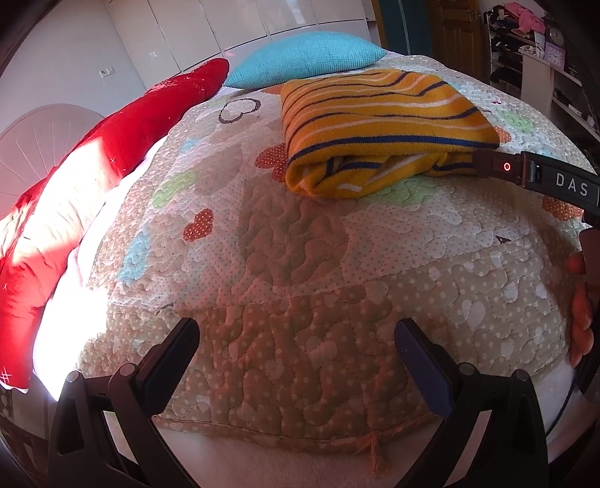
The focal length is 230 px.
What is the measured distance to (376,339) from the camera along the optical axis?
0.12 metres

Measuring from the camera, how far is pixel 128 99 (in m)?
1.31

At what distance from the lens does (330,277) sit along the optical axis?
14.9 cm

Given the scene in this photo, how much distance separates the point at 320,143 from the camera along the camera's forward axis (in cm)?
15.5

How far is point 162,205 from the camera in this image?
11.34 inches

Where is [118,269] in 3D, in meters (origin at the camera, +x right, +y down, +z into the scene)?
(-0.234, 0.024, 0.235)

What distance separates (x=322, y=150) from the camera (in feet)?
0.50

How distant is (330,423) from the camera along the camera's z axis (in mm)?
98

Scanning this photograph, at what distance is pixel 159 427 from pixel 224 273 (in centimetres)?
13.6

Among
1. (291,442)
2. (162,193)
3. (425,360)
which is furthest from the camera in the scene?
(162,193)

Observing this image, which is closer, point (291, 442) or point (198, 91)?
point (291, 442)

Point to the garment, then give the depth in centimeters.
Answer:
(379,128), 14.9 centimeters

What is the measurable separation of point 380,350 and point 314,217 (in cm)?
11.7

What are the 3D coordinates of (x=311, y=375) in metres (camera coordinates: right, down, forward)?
(0.008, 0.069, 0.115)

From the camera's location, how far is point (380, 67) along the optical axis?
461mm

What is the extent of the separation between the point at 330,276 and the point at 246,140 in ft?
0.94

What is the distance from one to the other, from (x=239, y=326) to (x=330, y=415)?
82 millimetres

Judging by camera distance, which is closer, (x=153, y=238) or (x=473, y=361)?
(x=473, y=361)
